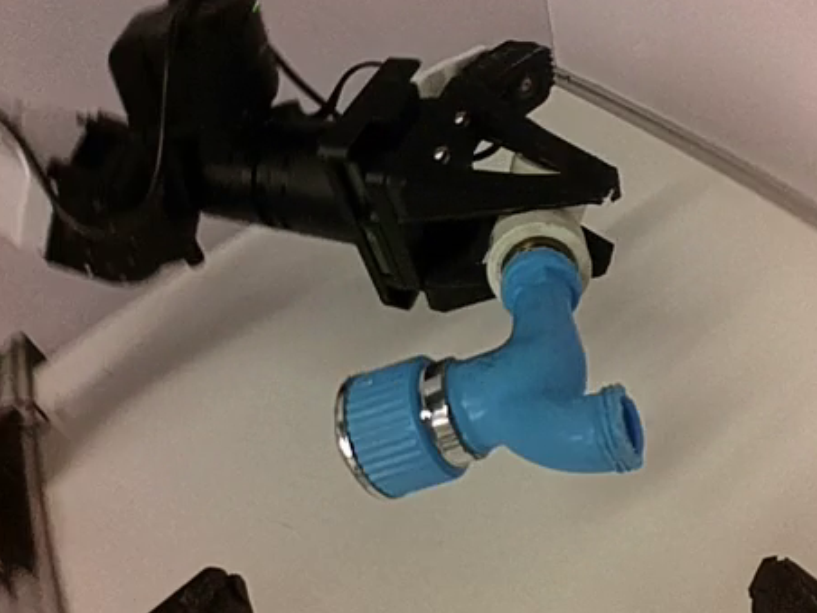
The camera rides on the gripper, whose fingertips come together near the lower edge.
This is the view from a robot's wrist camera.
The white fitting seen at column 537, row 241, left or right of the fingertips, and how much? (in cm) That's 1.2 cm to the right.
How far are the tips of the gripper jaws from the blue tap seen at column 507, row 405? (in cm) Close to 6.0 cm.
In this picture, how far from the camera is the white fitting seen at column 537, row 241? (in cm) 21.6 cm, roughly.
